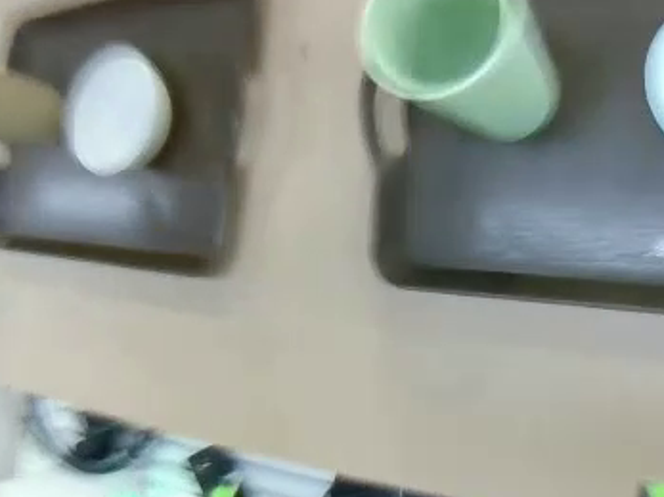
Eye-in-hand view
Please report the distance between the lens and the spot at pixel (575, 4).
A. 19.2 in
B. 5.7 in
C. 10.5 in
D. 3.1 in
A

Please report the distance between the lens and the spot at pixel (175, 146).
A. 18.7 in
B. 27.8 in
B

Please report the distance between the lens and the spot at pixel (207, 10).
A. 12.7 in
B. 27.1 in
B

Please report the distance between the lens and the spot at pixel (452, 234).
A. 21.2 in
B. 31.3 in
A

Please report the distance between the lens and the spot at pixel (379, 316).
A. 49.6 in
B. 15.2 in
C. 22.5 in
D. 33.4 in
C

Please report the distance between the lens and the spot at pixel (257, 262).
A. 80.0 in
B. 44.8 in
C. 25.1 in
C

